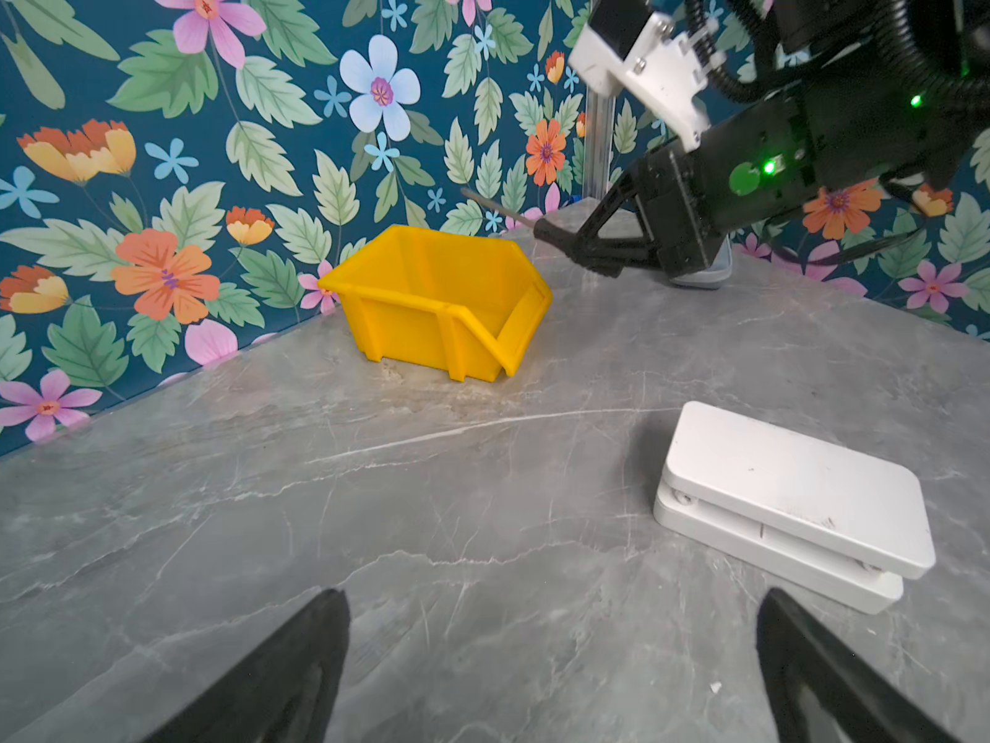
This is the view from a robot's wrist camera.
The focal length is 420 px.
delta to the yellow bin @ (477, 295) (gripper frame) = 8.2 centimeters to the left; 4.5 centimeters down; 38.5 centimeters forward
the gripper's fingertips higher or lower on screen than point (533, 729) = higher
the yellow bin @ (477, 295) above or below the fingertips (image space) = above
